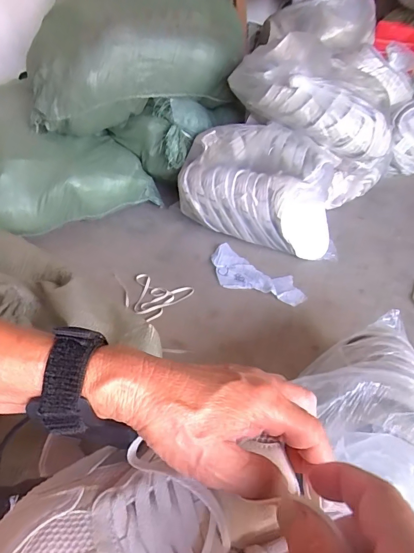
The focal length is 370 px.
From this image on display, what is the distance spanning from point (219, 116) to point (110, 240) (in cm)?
59.7

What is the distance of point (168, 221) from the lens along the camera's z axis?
4.241ft

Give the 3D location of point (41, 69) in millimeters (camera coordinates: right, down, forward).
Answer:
(-524, -653, 1178)

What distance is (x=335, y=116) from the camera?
2.954ft

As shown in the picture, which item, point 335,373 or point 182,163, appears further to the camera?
point 182,163

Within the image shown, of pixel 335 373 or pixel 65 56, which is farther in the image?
pixel 65 56

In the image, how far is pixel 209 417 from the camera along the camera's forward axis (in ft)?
0.64

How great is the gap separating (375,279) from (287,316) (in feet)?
0.82

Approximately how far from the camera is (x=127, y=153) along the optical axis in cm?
135.9

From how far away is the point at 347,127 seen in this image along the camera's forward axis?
0.91 m

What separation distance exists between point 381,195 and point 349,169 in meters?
0.20

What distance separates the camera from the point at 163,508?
21.1 centimetres

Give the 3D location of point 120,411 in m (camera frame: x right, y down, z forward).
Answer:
(-0.045, 0.070, 0.194)

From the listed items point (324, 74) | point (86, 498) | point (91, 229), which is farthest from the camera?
point (91, 229)

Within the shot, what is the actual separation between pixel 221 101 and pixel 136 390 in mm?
1270

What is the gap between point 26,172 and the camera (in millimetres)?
1153

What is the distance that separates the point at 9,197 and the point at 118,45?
569 millimetres

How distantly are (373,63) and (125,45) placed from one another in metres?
0.73

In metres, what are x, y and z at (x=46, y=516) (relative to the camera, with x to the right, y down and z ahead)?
(-0.091, 0.136, 0.212)

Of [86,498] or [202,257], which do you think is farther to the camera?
[202,257]

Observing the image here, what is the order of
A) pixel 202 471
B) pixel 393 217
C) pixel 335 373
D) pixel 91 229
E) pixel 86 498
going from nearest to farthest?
pixel 202 471 → pixel 86 498 → pixel 335 373 → pixel 393 217 → pixel 91 229

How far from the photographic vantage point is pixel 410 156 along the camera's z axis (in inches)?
49.34

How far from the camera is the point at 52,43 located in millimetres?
1216
